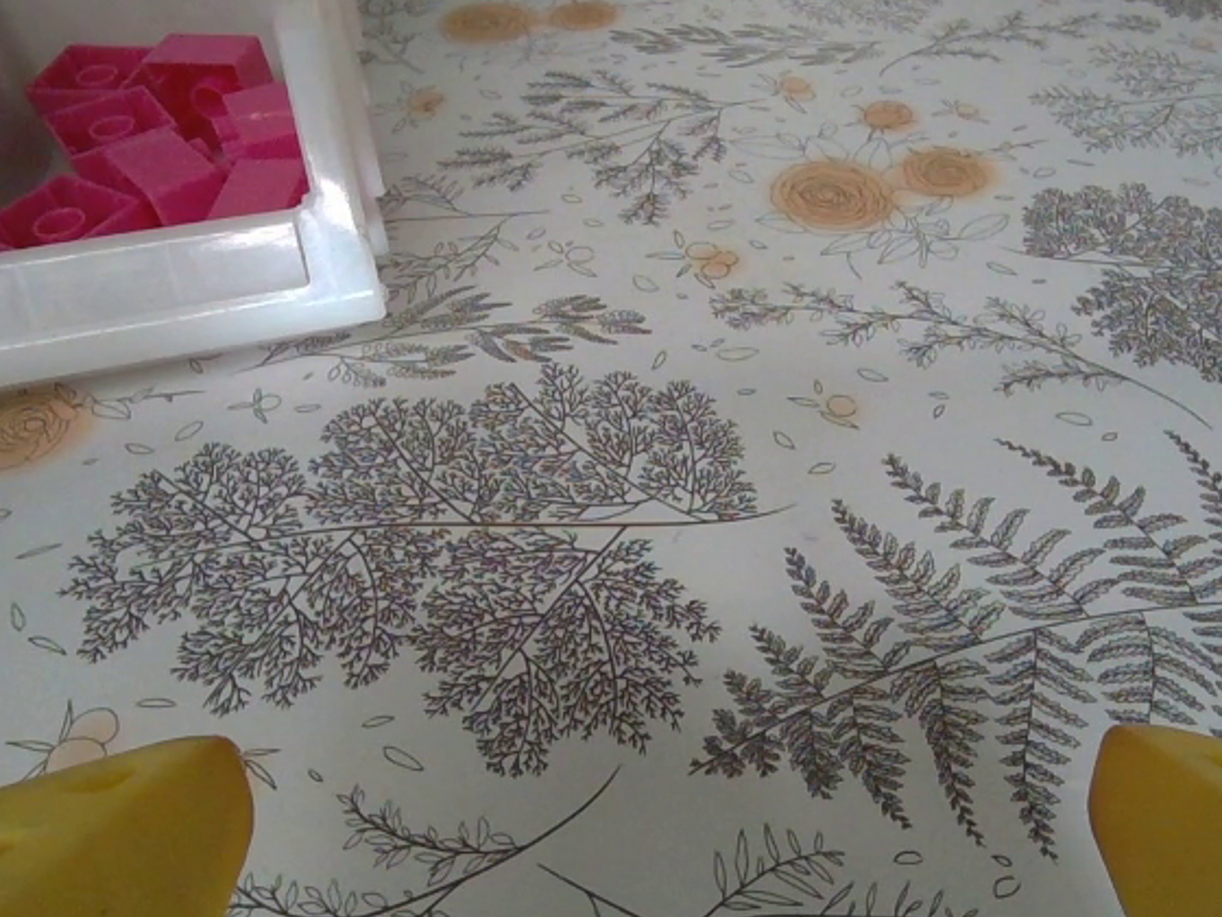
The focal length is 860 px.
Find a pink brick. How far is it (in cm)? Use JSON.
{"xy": [84, 70], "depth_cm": 28.3}
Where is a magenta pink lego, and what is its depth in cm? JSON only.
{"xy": [70, 210], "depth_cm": 23.3}
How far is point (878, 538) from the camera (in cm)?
19.3
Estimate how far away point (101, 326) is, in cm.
19.3
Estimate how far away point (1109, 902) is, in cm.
14.6
